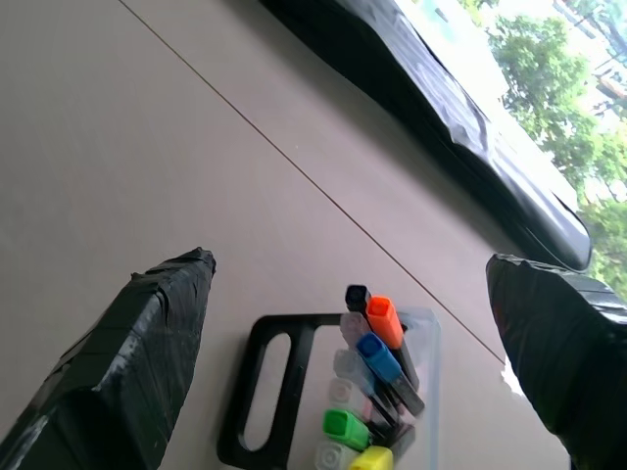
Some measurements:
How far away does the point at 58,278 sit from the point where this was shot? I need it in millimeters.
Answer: ~186 mm
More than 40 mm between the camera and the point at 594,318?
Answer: yes
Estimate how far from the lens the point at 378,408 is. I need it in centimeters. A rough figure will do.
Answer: ~16 cm
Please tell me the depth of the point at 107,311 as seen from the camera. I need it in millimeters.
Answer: ~68 mm
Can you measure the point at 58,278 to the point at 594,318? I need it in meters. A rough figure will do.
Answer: ~0.21 m
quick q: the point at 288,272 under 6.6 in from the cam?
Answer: no
